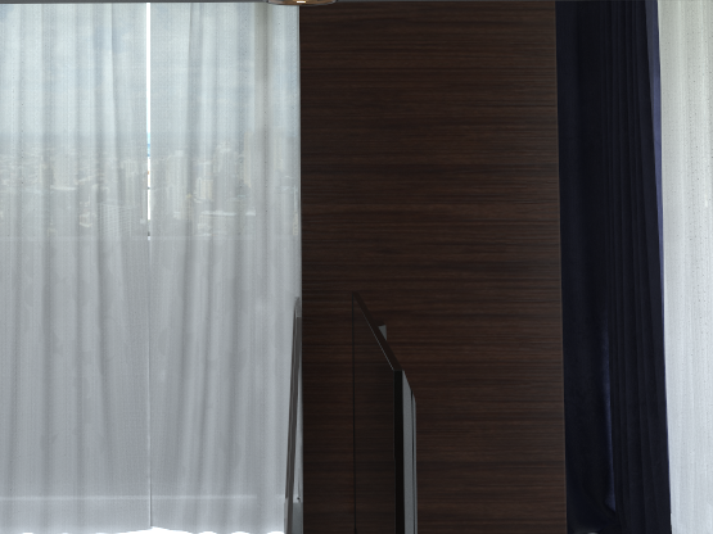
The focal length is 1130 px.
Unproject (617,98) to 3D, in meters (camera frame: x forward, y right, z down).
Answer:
(4.90, 1.12, -0.72)

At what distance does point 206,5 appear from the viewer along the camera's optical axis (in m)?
5.08

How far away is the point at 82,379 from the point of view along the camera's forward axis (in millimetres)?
5168

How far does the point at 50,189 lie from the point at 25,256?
329mm

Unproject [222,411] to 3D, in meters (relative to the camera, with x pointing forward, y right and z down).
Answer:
(5.25, -0.61, 0.64)

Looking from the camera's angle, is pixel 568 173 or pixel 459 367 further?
pixel 568 173

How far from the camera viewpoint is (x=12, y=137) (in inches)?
200

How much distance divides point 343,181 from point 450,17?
61 cm

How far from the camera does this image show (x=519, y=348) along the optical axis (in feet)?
11.7

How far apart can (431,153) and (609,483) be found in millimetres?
2435

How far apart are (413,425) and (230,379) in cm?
300

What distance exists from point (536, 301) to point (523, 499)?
0.60 meters

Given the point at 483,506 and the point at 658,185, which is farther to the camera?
the point at 658,185

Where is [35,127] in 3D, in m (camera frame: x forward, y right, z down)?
(5.10, -1.47, -0.63)

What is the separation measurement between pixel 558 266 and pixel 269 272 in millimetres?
1910

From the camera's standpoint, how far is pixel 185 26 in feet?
16.7

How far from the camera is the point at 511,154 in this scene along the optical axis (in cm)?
352

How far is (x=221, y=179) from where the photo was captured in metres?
5.16

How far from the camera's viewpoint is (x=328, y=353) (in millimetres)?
3537

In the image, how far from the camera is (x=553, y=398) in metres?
3.60
